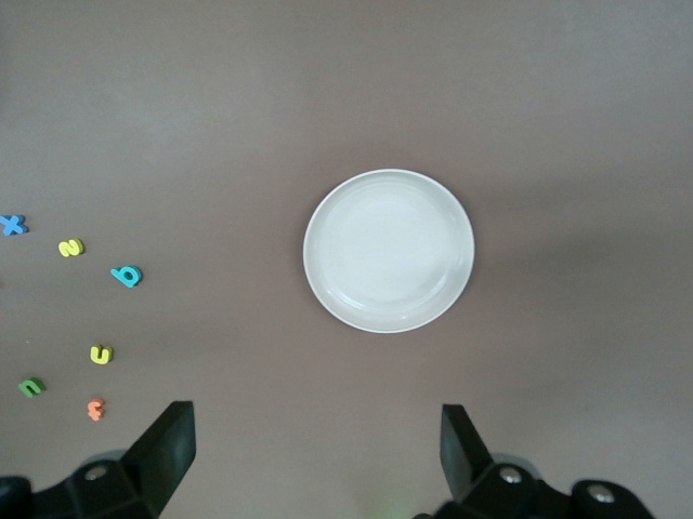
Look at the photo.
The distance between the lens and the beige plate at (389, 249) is 19.9 inches.
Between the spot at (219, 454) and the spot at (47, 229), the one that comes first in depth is the spot at (47, 229).
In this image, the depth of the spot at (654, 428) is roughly 22.4 inches.
